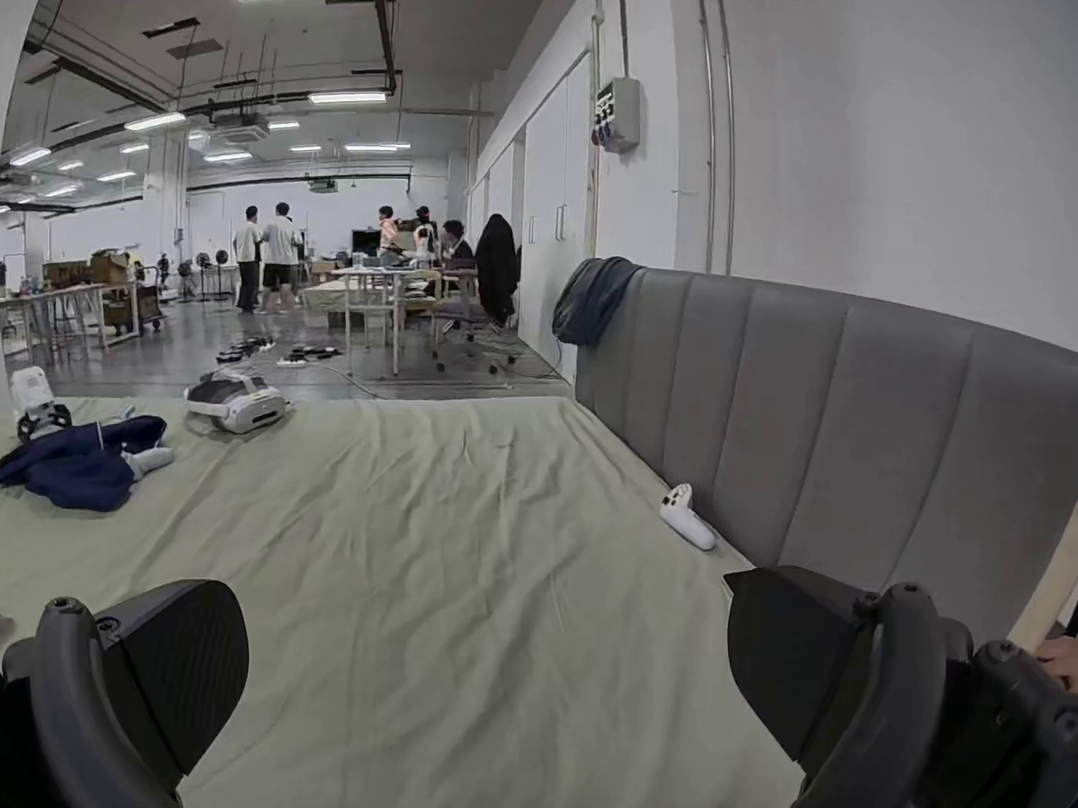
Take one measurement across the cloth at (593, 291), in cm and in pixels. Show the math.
Actual size ≈ 23.0 cm
Endpoints: (567, 342), (611, 257)
Size in pixels = sqrt((611 - 567)^2 + (342 - 257)^2) = 96 px
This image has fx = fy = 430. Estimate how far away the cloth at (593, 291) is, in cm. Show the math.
Distance from the camera = focal length * actual size / size in pixels = 430 * 23.0 / 96 = 103.0 cm
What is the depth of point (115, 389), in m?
2.485
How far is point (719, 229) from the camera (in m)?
1.732
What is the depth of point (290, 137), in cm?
544.0
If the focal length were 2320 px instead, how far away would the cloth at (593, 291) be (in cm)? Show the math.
Distance from the camera = focal length * actual size / size in pixels = 2320 * 23.0 / 96 = 555.8 cm
